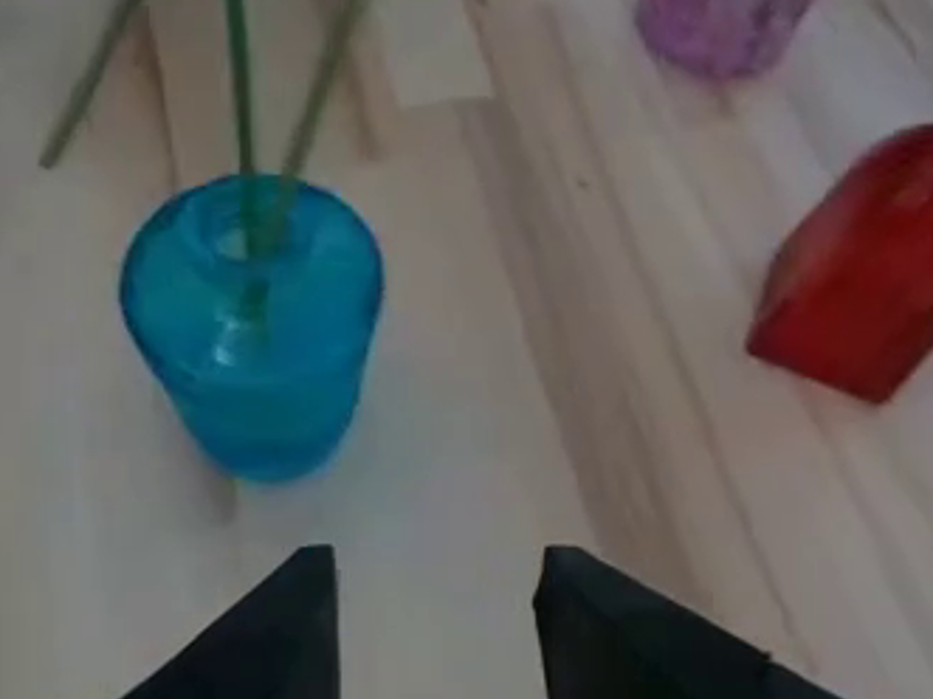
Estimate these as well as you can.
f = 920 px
If the centre marker had to be moved to sit on the blue vase, should the marker go left or right? Return JSON.
=> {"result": "left"}
Suppose the left side of the image were blacked out. Would the blue vase be hidden? Return JSON.
=> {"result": "yes"}
